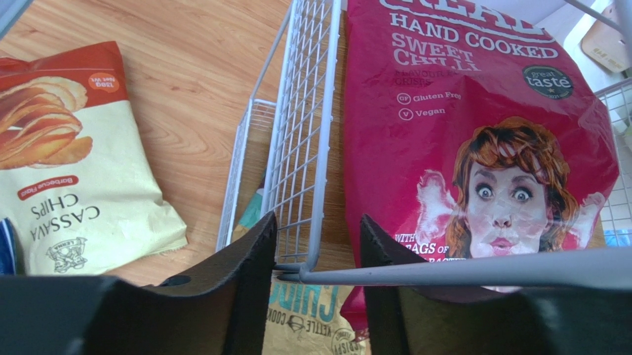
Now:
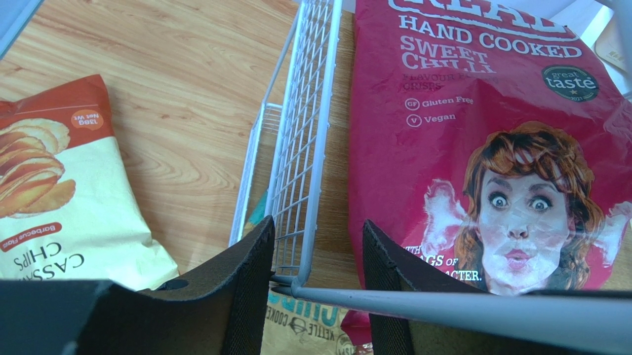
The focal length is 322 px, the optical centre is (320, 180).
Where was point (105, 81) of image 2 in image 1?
[120, 48]
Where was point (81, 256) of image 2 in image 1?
[96, 209]
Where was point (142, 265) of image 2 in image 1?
[153, 222]
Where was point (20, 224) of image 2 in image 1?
[40, 174]
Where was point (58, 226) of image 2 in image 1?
[75, 179]
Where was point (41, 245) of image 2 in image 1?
[59, 196]
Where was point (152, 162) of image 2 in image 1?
[161, 131]
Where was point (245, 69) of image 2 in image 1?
[254, 50]
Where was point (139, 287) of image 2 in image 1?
[151, 242]
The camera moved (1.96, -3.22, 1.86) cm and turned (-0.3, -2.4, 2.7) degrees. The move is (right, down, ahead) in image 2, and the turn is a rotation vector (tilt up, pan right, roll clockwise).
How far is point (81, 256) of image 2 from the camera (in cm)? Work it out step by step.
Same point in image 1: (96, 209)
Lens distortion: small
Without the rotation = (96, 209) rotated by (0.3, 2.4, -2.7) degrees = (117, 216)
Disparity in y = 216 - 256 = -40 px
Pixels from centre = 216 - 180 = 36 px
Depth = (focal length * move down - pixels from centre * move ahead) / disparity = (322 * (-3.22) - 36 * 1.86) / (-40) = (-1036.84 - 66.96) / (-40) = -1103.8 / (-40) = 27.6 cm
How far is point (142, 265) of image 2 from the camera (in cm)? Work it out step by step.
Same point in image 1: (153, 222)
Lens distortion: small
Without the rotation = (153, 222) rotated by (0.3, 2.4, -2.7) degrees = (172, 227)
Disparity in y = 227 - 265 = -38 px
Pixels from centre = 227 - 180 = 47 px
Depth = (focal length * move down - pixels from centre * move ahead) / disparity = (322 * (-3.22) - 47 * 1.86) / (-38) = (-1036.84 - 87.42) / (-38) = -1124.26 / (-38) = 29.6 cm
